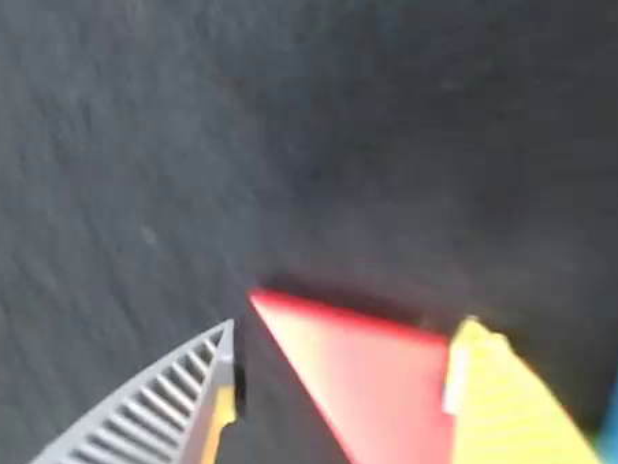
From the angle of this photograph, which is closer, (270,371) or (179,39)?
(179,39)

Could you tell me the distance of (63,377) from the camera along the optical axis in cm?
16.3

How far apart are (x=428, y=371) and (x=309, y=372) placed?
29 mm

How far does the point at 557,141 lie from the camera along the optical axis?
142 mm

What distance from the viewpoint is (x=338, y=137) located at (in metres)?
0.143

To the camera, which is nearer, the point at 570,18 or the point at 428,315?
the point at 570,18

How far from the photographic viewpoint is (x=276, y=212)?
0.148 m

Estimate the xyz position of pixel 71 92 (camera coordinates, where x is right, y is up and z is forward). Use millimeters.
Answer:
(-54, 32, 140)

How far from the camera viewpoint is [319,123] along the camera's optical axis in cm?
14.2

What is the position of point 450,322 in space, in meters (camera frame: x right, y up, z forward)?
(0.035, -0.022, 0.156)

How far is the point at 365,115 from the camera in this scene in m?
0.141

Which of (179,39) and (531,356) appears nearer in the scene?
(179,39)

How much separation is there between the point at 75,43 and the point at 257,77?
1.62 inches

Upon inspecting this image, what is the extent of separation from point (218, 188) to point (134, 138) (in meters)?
0.022

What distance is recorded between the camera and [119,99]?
0.141m

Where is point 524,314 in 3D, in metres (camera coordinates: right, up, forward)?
(0.052, -0.020, 0.155)

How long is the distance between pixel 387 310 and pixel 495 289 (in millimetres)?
26

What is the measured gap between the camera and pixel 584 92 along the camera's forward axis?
0.456ft

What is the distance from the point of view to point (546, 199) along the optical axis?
0.146 m

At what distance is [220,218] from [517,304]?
0.246 feet

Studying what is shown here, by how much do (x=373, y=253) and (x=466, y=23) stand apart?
0.179ft
